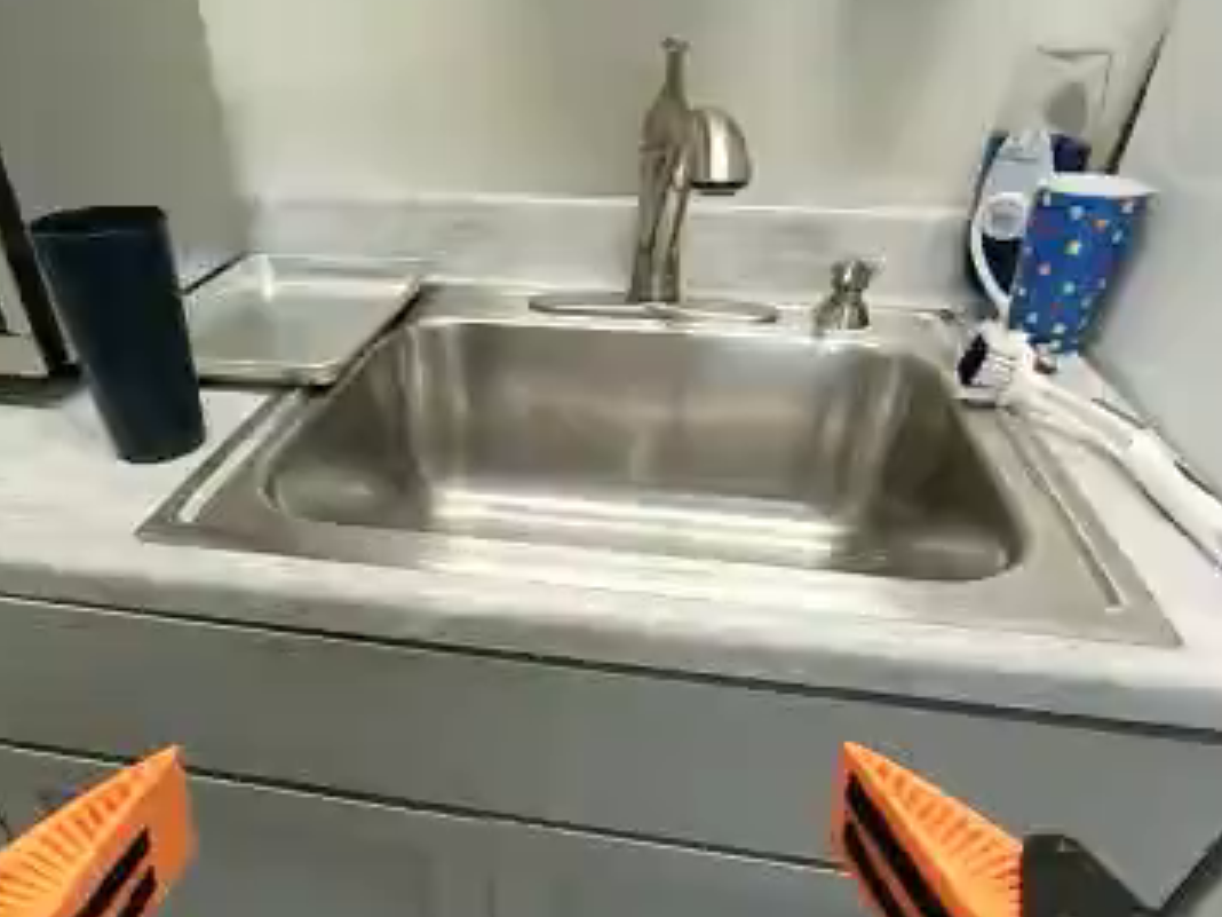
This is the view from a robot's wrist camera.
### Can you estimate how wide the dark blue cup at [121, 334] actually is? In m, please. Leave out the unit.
0.076

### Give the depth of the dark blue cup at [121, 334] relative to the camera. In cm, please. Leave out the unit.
53.5

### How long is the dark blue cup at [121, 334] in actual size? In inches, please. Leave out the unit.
7.0

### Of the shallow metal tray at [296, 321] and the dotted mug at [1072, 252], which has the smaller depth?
dotted mug

